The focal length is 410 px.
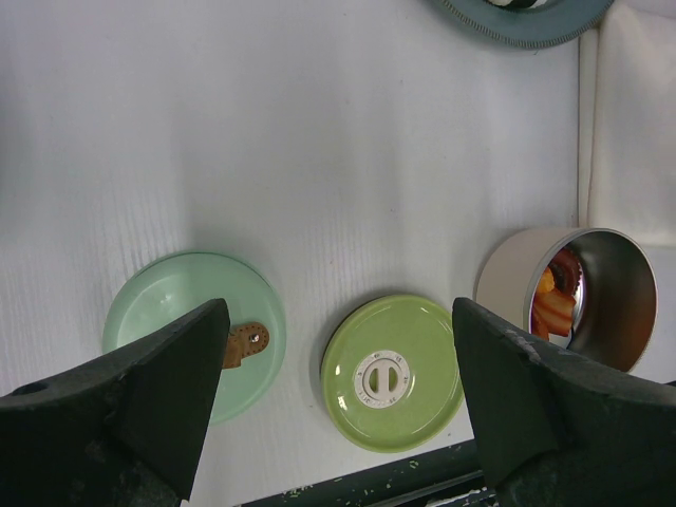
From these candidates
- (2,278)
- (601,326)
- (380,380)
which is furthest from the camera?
(601,326)

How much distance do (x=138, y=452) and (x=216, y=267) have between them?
170mm

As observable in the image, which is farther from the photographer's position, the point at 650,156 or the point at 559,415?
the point at 650,156

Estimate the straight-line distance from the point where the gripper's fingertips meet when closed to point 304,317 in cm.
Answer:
13.9

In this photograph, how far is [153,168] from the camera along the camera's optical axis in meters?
0.248

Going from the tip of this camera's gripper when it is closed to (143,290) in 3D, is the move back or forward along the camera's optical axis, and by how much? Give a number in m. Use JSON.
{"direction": "forward", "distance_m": 0.084}

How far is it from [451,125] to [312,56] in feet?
0.370

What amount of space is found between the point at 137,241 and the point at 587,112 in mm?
352

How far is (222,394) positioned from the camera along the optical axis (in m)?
0.248

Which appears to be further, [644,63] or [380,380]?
[644,63]

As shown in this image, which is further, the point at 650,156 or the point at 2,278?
the point at 650,156

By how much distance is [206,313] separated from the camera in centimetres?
12.7

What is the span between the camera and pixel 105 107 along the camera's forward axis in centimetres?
23.7

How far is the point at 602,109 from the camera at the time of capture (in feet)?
1.074

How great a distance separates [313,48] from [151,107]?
11.0 centimetres

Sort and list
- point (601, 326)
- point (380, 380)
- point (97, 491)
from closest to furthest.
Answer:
point (97, 491)
point (380, 380)
point (601, 326)

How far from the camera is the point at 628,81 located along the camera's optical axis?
33.3cm

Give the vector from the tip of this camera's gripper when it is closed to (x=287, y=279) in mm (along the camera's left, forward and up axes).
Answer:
(36, 129, 1)

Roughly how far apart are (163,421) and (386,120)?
0.808 ft

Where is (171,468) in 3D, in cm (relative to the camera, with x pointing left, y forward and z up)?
(4.3, 10.1, -5.3)

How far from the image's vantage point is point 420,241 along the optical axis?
0.306m

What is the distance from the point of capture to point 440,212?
0.309 meters

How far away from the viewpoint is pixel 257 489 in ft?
0.926

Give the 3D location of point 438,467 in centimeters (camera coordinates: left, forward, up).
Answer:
(-7.8, 33.6, -17.7)

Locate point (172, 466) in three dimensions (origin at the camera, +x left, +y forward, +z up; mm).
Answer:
(43, 101, -53)

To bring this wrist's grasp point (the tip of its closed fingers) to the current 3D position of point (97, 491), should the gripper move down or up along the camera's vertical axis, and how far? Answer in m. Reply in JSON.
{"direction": "down", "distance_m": 0.024}

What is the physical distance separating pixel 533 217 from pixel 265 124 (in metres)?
0.224
